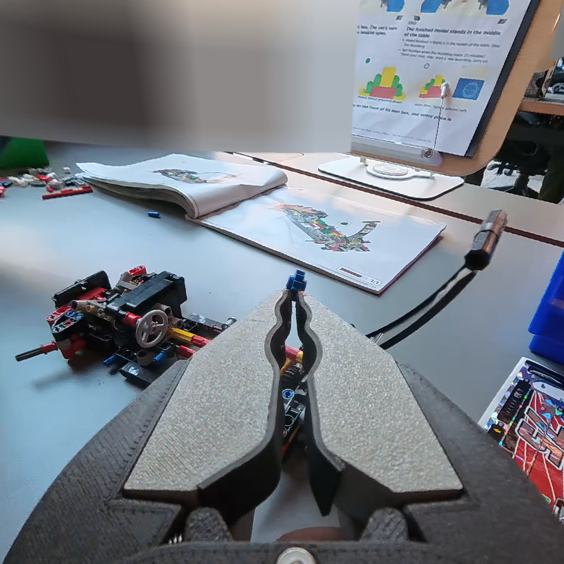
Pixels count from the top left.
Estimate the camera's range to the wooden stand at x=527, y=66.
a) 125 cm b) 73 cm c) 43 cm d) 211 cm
c)
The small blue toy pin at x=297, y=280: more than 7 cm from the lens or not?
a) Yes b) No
a)
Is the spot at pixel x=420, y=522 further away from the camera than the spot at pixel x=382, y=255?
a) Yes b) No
b)
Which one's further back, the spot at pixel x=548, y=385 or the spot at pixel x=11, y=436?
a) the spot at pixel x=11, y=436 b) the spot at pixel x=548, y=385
b)
